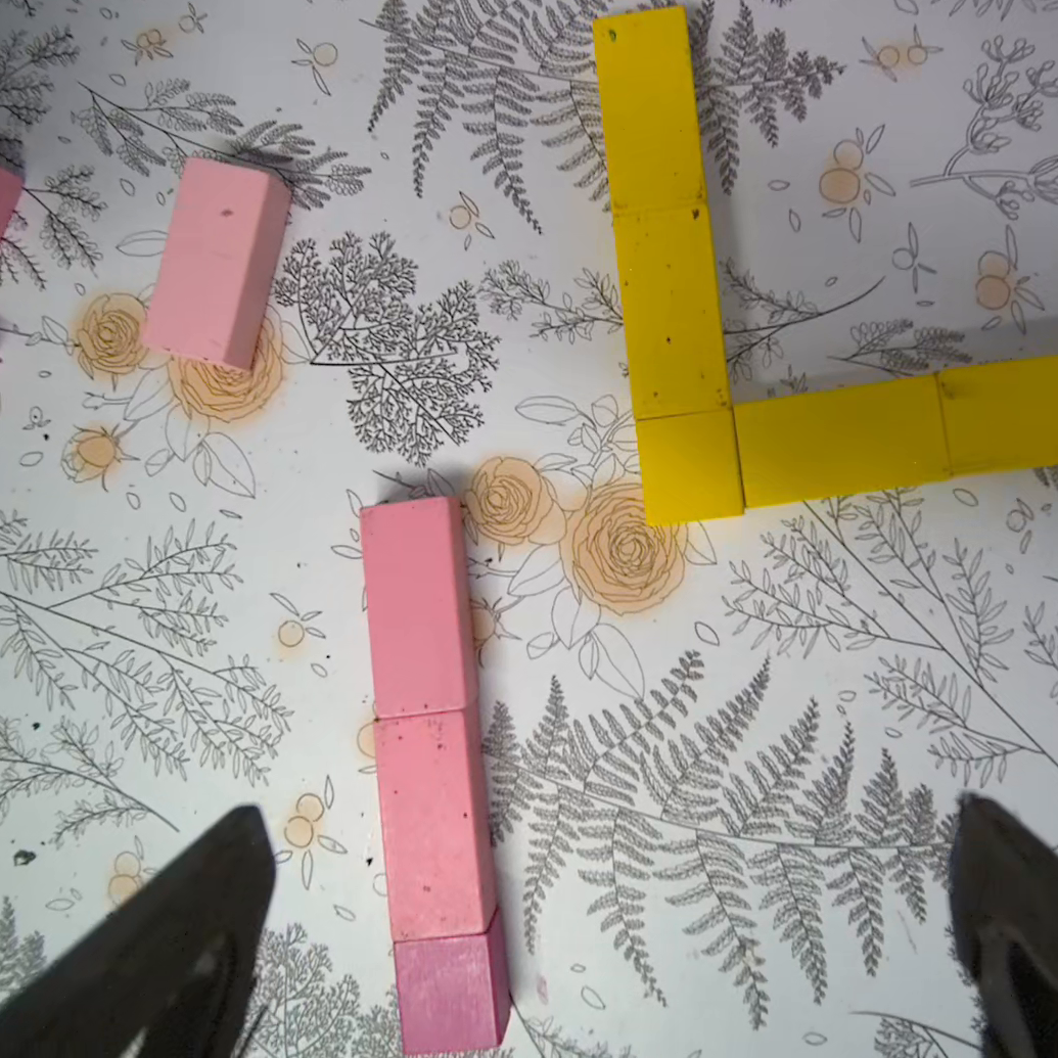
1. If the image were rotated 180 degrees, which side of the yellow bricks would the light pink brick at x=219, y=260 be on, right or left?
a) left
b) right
b)
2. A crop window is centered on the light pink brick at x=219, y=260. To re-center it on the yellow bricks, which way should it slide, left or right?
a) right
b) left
a)
